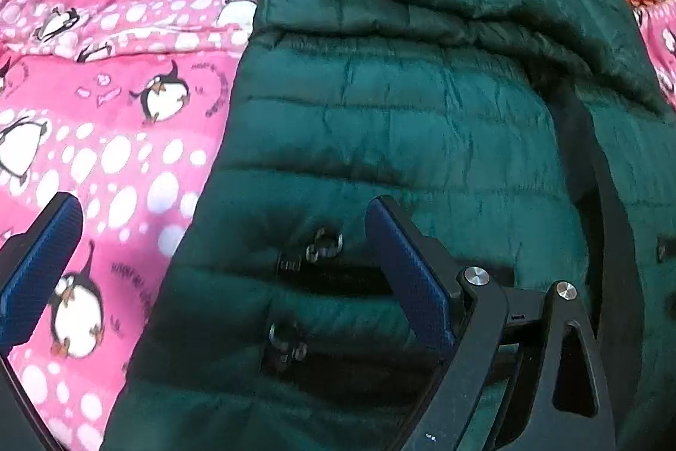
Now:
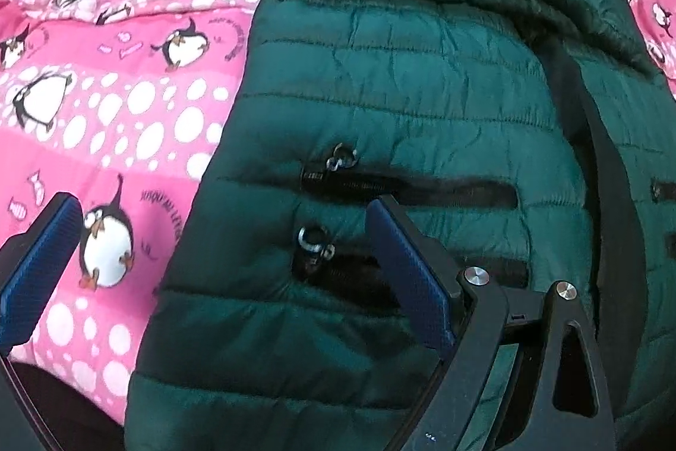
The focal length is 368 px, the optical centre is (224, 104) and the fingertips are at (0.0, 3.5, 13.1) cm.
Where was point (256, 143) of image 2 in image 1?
[232, 223]
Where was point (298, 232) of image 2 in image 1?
[269, 328]
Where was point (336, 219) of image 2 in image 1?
[313, 312]
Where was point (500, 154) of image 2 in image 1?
[501, 232]
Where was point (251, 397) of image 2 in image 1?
out of view
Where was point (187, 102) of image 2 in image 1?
[162, 165]
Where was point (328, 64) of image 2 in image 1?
[316, 128]
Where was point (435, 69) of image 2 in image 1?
[436, 132]
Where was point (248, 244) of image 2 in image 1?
[215, 338]
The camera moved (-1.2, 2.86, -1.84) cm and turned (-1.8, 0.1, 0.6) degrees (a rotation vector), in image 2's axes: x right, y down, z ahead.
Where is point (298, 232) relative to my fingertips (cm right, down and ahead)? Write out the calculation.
Same point in image 1: (269, 328)
Lens distortion: too large to triangulate
Estimated depth ~ 14.1 cm
Right of the camera ~ 3.0 cm
Down from the camera ~ 5.2 cm
Offset = (right, down, depth) - fingertips = (3.0, 5.2, 14.1) - (0.0, 3.5, 13.1) = (3.0, 1.7, 1.0) cm
Between the fingers? no
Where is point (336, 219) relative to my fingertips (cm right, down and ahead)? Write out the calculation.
Same point in image 1: (313, 312)
Lens distortion: too large to triangulate
Estimated depth ~ 14.5 cm
Right of the camera ~ 4.7 cm
Down from the camera ~ 4.8 cm
Offset = (right, down, depth) - fingertips = (4.7, 4.8, 14.5) - (0.0, 3.5, 13.1) = (4.7, 1.3, 1.4) cm
Between the fingers? maybe
